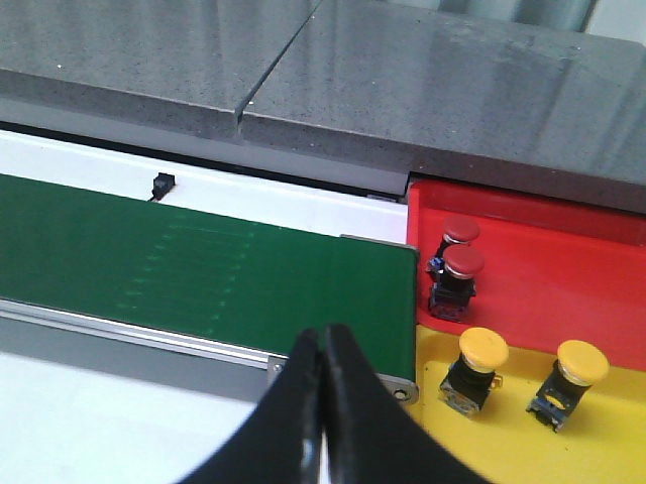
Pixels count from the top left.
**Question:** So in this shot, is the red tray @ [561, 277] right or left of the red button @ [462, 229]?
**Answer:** right

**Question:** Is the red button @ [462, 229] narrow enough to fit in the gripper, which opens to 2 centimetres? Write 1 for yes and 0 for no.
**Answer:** 0

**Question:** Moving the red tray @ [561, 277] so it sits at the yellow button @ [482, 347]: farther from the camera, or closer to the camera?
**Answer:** closer

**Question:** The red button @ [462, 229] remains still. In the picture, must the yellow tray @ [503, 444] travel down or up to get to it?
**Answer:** up

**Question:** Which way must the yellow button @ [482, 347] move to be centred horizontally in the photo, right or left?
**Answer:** left

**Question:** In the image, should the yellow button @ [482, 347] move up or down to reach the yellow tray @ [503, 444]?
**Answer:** down

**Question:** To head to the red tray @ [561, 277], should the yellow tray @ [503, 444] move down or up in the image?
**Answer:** up

